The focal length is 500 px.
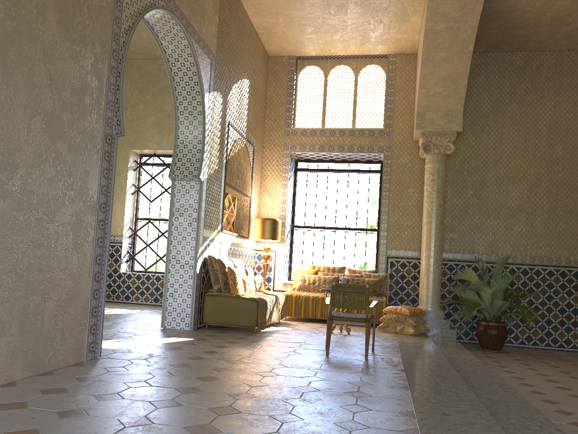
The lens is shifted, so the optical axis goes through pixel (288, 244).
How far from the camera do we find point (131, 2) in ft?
24.0

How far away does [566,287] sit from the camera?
13.6 meters

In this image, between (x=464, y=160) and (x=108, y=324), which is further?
(x=464, y=160)

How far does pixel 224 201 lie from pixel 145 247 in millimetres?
4830

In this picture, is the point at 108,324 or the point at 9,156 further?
the point at 108,324

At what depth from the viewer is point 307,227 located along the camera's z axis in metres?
16.0

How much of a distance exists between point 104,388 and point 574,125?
13.9m

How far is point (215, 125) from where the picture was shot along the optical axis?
36.5 ft

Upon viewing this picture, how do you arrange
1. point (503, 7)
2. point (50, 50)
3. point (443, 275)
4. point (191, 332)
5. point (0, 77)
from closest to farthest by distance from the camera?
point (0, 77) → point (50, 50) → point (191, 332) → point (503, 7) → point (443, 275)

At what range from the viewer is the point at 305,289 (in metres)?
14.2

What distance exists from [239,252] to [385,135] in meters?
5.58

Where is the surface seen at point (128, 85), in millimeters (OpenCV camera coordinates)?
(-5257, -5229, 16419)

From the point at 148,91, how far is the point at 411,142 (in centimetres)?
857

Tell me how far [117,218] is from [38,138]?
36.3 feet

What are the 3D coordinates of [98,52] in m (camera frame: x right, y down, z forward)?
(-2.50, -2.52, 6.56)

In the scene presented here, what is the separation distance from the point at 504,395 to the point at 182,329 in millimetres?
6201

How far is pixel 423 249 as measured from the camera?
13.6m

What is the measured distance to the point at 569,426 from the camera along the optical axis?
6232 mm

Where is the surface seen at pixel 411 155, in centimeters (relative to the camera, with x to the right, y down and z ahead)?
(358, -263, 1462)

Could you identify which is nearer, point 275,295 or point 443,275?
point 275,295

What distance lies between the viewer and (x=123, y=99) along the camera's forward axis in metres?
16.4

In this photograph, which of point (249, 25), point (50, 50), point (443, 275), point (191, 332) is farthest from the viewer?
point (443, 275)

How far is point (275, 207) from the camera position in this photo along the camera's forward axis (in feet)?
50.1
